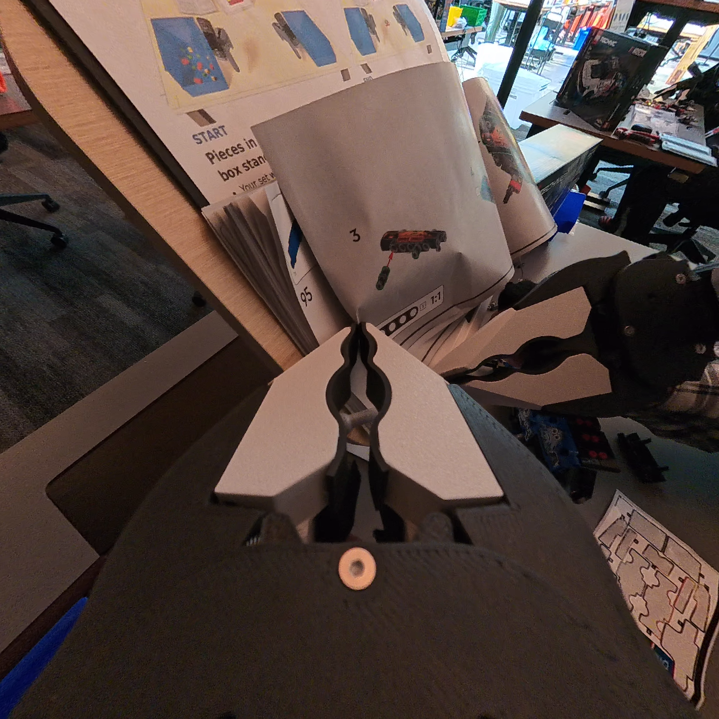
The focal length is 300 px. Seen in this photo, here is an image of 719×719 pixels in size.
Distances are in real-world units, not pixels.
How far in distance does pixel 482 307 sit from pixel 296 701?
0.20 meters

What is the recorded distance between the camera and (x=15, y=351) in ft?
3.92

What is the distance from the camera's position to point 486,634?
42 millimetres

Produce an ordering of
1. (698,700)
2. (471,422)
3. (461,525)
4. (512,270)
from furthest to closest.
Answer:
(698,700) → (512,270) → (471,422) → (461,525)

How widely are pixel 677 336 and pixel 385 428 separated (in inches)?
7.55

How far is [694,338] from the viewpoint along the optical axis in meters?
0.17

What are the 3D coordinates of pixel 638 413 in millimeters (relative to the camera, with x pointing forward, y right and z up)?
(269, 249, -49)

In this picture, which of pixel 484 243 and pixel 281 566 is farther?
pixel 484 243

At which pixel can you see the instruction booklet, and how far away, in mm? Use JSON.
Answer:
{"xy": [381, 187], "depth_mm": 138}

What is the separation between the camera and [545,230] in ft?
0.74

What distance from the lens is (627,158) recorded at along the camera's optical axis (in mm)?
1318

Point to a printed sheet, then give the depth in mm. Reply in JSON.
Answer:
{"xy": [661, 583], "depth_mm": 283}

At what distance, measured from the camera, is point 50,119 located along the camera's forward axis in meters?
0.10

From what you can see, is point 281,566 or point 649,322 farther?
point 649,322

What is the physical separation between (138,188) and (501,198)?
22.3 cm

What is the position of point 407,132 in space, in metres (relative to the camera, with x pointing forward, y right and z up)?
(0.141, 0.023, 0.106)

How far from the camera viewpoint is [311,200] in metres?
0.12

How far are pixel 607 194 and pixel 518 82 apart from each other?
2.10 metres

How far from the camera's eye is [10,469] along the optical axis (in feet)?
0.96
